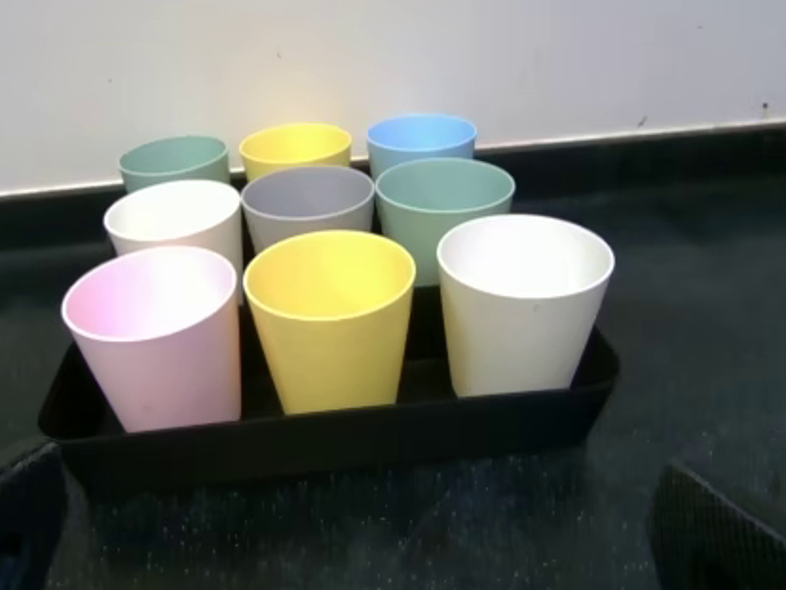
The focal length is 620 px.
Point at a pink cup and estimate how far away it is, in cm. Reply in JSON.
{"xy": [150, 306], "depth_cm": 28.6}
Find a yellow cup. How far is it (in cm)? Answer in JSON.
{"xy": [331, 277], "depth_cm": 29.8}
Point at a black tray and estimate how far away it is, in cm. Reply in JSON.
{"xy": [437, 427], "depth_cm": 27.2}
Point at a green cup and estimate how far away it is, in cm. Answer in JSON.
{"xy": [437, 192], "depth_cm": 38.0}
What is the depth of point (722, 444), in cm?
28.6
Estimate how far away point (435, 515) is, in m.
0.26
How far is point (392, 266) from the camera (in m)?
0.28
